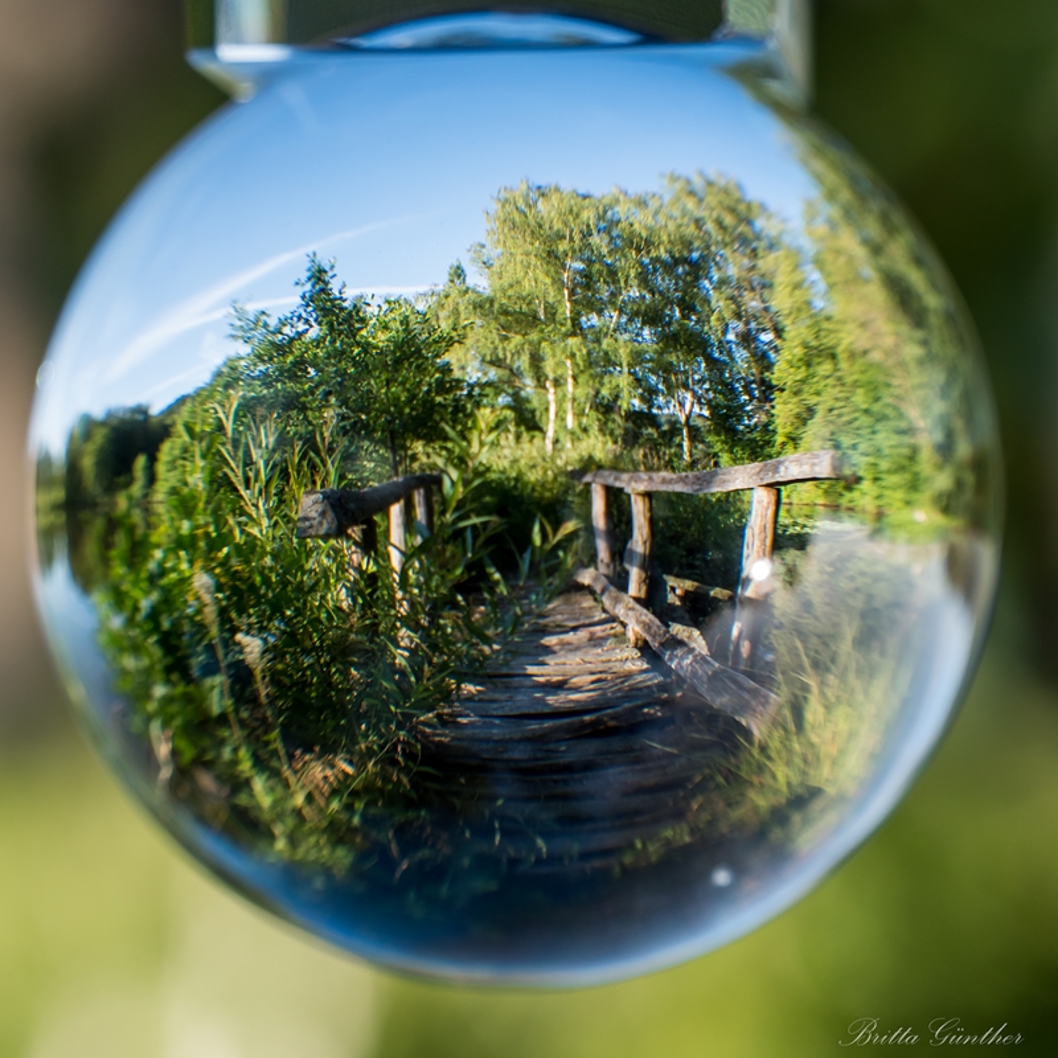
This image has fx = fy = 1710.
- what's the real distance the spot at pixel (737, 769) to the glass ball located at (513, 504)
Use cm.
= 3.0
- What distance separates the spot at pixel (717, 218) from the camera in cm?
= 13.9
- From the camera, how far is the glass ball in cm?
= 13.4
